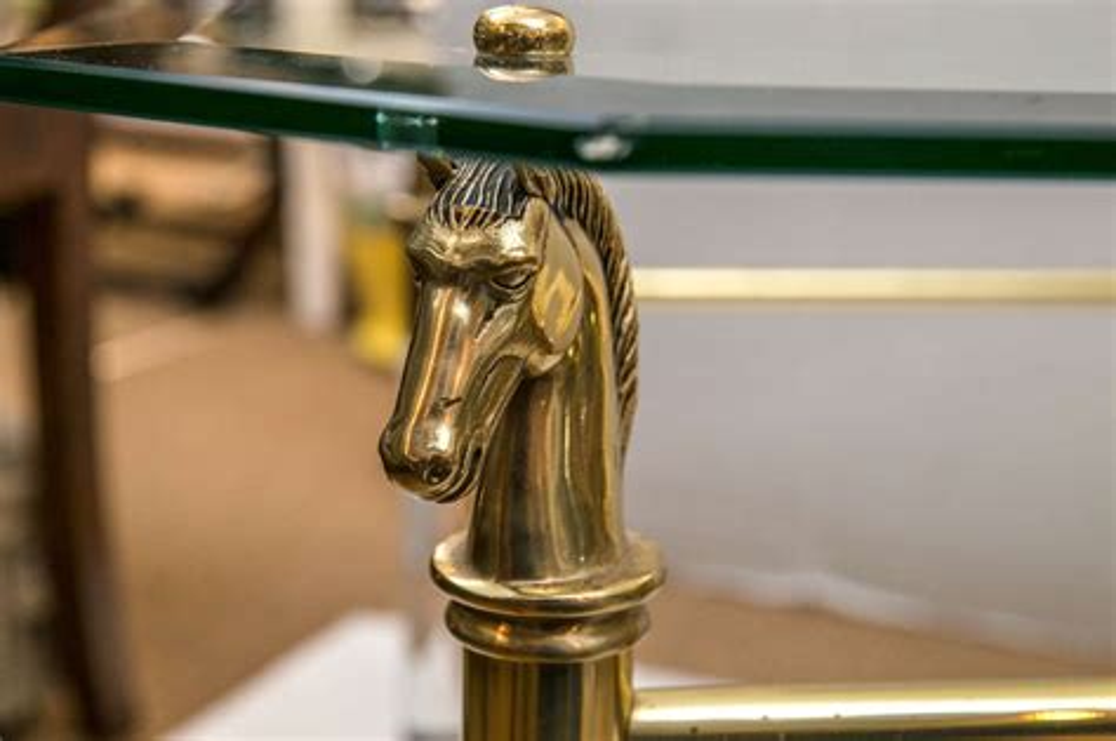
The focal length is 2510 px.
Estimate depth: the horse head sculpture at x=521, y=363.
21.1 inches from the camera.
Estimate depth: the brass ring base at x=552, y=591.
22.2 inches from the camera.
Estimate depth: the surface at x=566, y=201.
21.5 inches from the camera.
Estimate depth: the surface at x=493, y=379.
20.8 inches from the camera.
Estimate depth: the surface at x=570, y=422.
22.4 inches from the camera.
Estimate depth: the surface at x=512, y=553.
22.4 inches from the camera.
